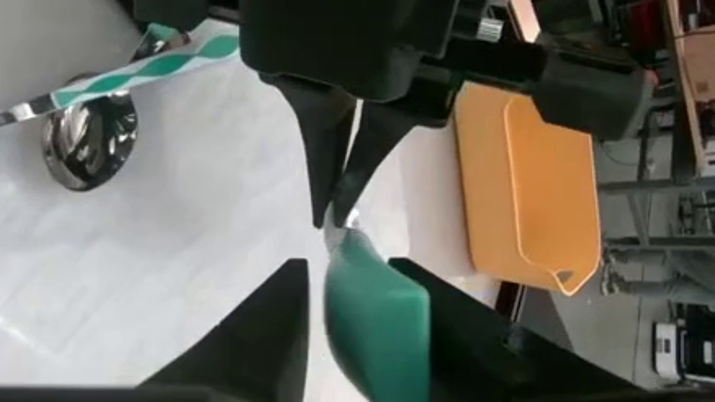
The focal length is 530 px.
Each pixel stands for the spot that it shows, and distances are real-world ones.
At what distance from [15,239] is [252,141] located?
0.13 m

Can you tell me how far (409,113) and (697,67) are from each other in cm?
295.3

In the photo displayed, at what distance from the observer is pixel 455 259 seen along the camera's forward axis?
47.7cm

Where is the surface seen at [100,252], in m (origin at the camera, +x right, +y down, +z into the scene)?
(-0.107, 0.022, 0.212)

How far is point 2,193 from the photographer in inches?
7.09

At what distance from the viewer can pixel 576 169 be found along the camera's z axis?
1.825ft

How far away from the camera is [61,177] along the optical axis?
187 millimetres

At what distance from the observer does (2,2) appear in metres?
0.18

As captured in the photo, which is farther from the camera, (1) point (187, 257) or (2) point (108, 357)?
(1) point (187, 257)

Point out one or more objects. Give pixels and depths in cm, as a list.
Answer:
- green handle (377,306): 7.6 cm
- striped handle (162,61): 22.2 cm

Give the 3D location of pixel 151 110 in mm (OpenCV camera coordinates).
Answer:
(-95, -42, 234)

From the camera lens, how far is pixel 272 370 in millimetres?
63

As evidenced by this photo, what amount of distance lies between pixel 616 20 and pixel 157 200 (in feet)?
9.83

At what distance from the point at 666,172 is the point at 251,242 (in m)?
3.74

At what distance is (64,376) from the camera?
19.7 cm

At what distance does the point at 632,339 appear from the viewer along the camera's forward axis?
170.26 inches

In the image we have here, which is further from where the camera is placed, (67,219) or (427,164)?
(427,164)

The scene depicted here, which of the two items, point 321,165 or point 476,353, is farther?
point 321,165
